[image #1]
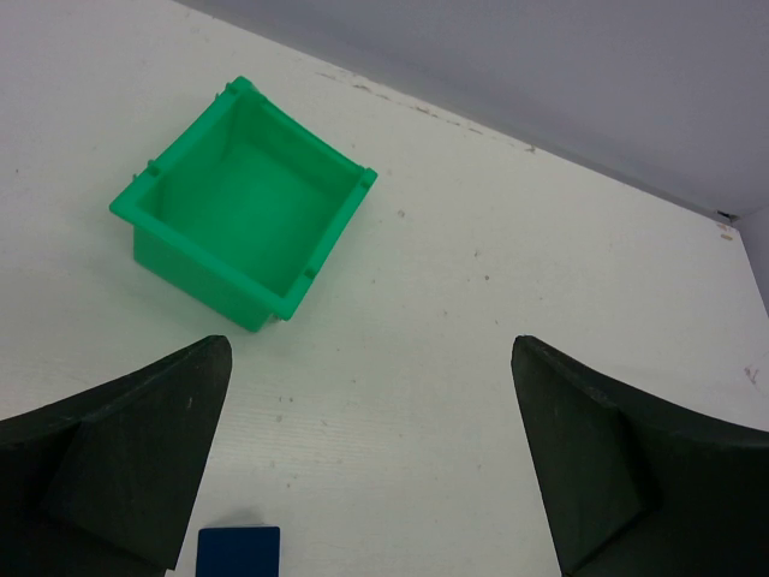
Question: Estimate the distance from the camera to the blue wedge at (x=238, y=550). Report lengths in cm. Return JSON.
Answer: {"result_cm": 27.8}

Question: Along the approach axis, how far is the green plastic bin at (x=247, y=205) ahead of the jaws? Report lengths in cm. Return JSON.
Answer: {"result_cm": 23.5}

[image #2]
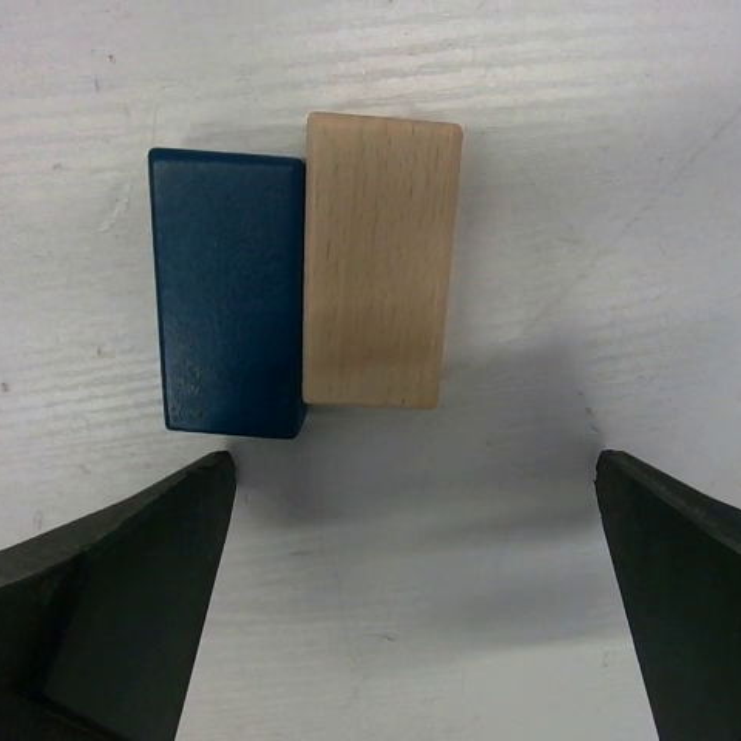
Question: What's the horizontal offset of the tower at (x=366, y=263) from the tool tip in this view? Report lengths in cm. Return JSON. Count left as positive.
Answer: {"left_cm": 1.0}

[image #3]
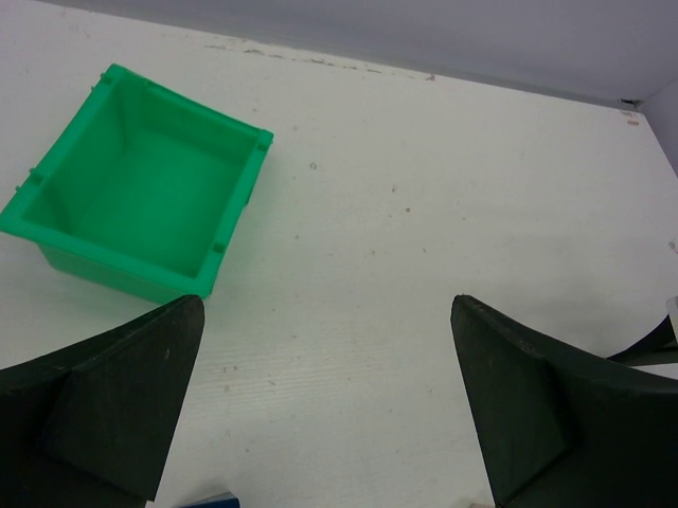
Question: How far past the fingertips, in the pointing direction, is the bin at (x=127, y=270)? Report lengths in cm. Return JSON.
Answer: {"result_cm": 7.6}

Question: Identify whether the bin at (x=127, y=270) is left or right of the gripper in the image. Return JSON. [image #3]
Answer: {"result": "left"}

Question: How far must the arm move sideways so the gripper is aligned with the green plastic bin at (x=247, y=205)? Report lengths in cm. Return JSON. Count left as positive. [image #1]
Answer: {"left_cm": 11.2}

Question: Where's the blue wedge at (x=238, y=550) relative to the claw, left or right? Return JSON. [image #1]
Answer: {"result": "left"}

